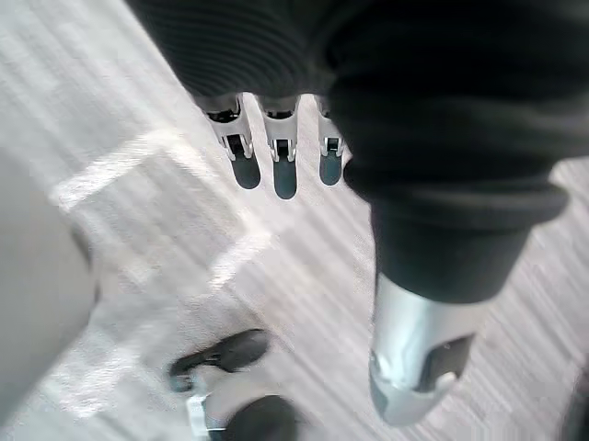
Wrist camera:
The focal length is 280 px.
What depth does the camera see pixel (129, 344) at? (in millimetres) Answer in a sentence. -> Pixel (129, 344) is at a depth of 490 millimetres.
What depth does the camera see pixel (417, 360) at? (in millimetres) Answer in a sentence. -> Pixel (417, 360) is at a depth of 71 millimetres.
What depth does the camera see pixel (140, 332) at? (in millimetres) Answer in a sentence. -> Pixel (140, 332) is at a depth of 497 millimetres.
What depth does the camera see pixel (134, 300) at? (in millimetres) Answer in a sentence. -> Pixel (134, 300) is at a depth of 500 millimetres.
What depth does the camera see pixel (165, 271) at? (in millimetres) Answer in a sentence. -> Pixel (165, 271) is at a depth of 519 millimetres.
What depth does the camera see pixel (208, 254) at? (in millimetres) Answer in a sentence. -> Pixel (208, 254) is at a depth of 544 millimetres.
